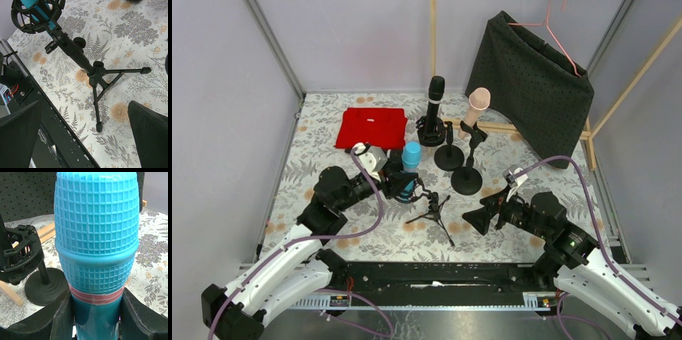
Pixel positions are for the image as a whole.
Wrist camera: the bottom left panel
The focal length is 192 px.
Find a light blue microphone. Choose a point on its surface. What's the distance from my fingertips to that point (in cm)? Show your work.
Where the fingertips would meet: pixel (98, 289), depth ≈ 14.9 cm
Light blue microphone: pixel (96, 236), depth ≈ 8.3 cm
Ahead = object depth - fingertip depth = 8.3 - 14.9 = -6.6 cm
Right of the fingertips ≈ 0.0 cm
Down from the fingertips ≈ -3.1 cm
Straight-line distance = √(ahead² + right² + down²) = √((-6.6)² + 0.0² + (-3.1)²) = 7.3 cm
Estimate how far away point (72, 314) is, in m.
0.120
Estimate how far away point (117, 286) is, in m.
0.105
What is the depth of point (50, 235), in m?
0.603
